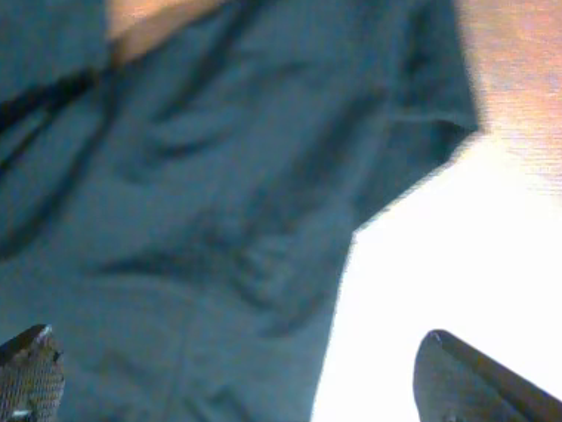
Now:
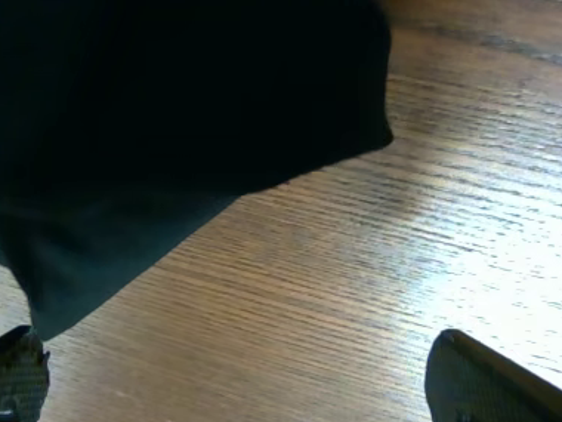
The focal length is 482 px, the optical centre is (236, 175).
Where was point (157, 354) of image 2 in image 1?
[82, 410]
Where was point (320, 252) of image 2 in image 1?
[136, 331]
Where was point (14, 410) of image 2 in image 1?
on the gripper
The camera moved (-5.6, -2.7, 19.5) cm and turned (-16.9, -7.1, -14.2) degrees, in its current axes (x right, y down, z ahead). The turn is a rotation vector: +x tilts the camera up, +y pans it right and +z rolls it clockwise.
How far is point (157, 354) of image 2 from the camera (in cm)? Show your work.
Match in image 1: (82, 410)
Lens distortion: small
Corrected for the turn = (82, 410) rotated by (16.9, 7.1, 14.2) degrees = (125, 217)
Parallax in y = 217 - 354 = -137 px
Pixels from centre = 217 - 175 = 42 px
Depth = (focal length · move down - pixels from centre · move ahead) / parallax = (482 · (-2.7) - 42 · 19.5) / (-137) = (-1301.4 - 819) / (-137) = -2120.4 / (-137) = 15.5 cm
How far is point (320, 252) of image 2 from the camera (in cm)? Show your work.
Match in image 1: (136, 331)
Lens distortion: small
Corrected for the turn = (136, 331) rotated by (16.9, 7.1, 14.2) degrees = (184, 163)
Parallax in x = 184 - 320 = -136 px
Pixels from centre = 184 - 236 = -52 px
Depth = (focal length · move right - pixels from centre · move ahead) / parallax = (482 · (-5.6) - (-52) · 19.5) / (-136) = (-2699.2 - (-1014)) / (-136) = -1685.2 / (-136) = 12.4 cm
